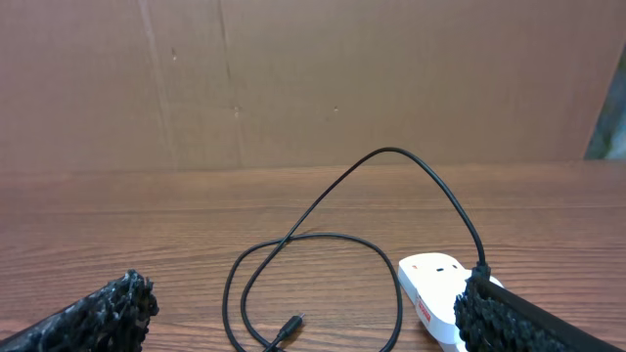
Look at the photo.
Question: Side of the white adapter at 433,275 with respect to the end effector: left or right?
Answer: right

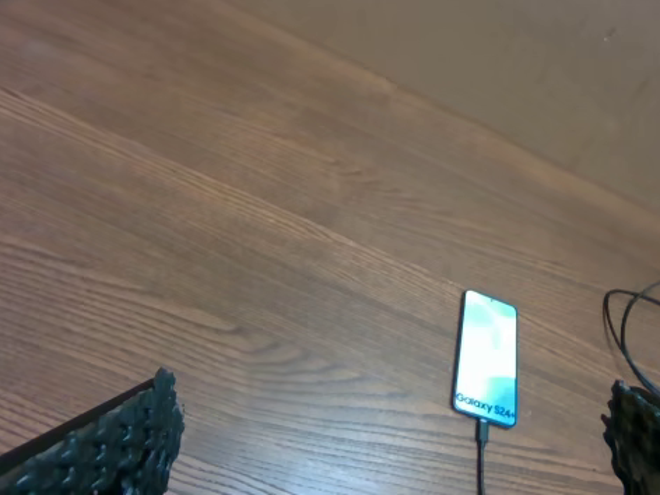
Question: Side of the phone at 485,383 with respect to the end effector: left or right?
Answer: right

